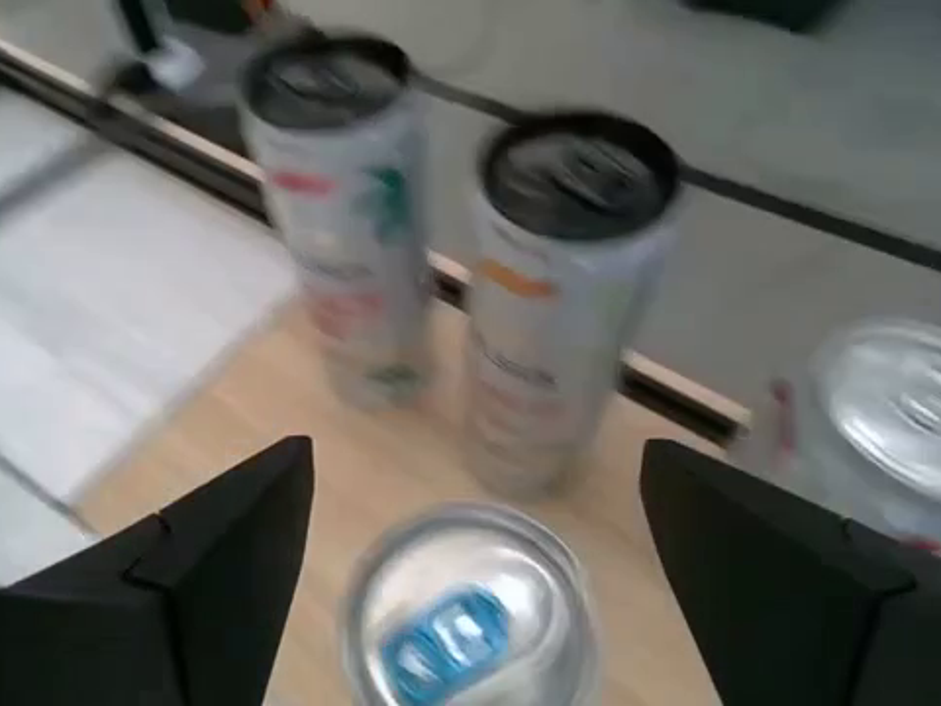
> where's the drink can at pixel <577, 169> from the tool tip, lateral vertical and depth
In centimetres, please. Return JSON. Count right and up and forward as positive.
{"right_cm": 3.0, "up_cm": 4.3, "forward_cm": 7.9}
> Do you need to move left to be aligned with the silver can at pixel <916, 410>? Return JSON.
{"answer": false}
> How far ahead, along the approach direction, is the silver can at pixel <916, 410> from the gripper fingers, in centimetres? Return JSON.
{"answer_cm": 4.8}
